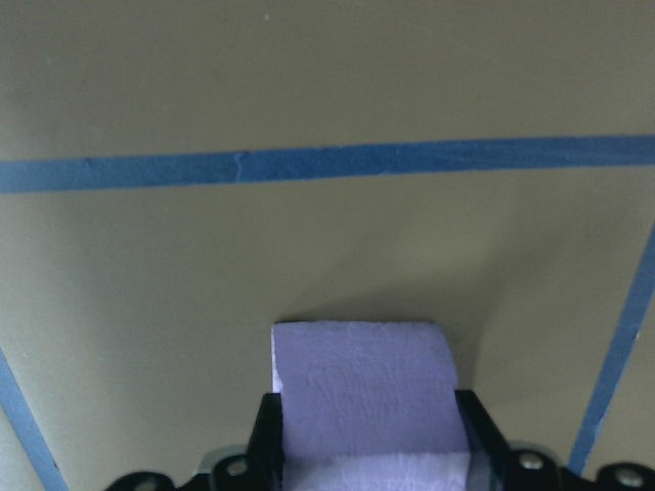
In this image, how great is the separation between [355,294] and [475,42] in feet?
0.29

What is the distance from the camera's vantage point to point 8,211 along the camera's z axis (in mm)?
145

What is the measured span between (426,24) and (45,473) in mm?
234

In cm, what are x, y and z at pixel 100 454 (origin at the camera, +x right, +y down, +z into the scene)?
(-10.0, 9.1, 20.2)

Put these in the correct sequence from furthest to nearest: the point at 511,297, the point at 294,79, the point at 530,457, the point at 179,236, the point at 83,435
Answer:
the point at 83,435
the point at 511,297
the point at 179,236
the point at 294,79
the point at 530,457

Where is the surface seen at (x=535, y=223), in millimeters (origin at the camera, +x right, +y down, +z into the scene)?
(68, -6, 158)

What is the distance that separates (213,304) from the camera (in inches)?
6.57

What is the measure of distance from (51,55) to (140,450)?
0.522 feet

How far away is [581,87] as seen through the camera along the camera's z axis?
0.14 metres

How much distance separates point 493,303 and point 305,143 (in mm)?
91

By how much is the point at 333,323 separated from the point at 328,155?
0.06m

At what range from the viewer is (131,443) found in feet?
0.65

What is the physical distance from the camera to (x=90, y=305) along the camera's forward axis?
6.45 inches

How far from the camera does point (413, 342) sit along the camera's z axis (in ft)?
0.54

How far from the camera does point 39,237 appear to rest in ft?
0.49

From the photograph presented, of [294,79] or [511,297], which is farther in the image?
[511,297]

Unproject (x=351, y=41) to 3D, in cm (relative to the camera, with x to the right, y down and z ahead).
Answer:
(0.5, -5.4, 12.7)

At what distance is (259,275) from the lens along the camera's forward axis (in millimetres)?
162

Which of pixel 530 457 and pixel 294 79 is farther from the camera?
pixel 294 79

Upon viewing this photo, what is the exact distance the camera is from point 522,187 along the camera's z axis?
0.15 meters

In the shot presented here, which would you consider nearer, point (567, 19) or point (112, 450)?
point (567, 19)

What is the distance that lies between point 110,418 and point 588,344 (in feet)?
0.64

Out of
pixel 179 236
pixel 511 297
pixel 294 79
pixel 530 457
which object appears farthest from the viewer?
pixel 511 297
